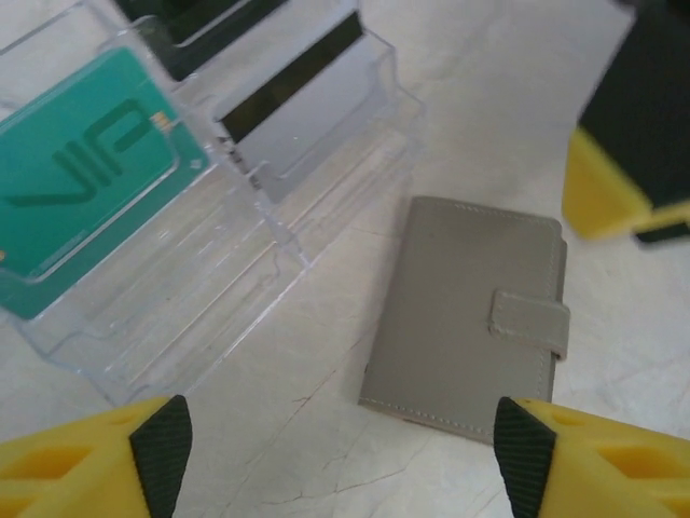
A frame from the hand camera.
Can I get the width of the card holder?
0.080 m.
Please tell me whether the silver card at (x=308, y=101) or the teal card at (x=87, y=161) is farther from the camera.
The silver card.
